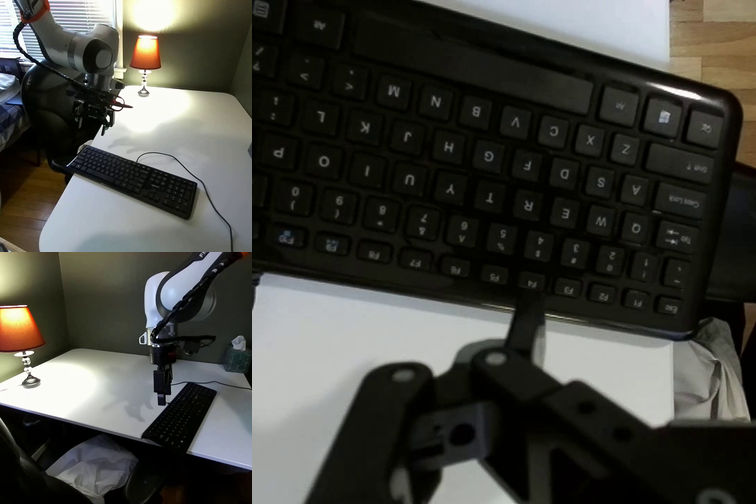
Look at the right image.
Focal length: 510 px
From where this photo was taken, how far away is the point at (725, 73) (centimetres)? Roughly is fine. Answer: 97
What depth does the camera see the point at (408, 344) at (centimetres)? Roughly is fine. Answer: 28
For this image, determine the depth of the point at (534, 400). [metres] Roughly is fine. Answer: 0.09
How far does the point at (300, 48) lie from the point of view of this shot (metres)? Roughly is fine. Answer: 0.25
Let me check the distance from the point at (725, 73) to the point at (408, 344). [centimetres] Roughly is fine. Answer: 94
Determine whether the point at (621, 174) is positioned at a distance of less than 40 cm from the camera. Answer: Yep.
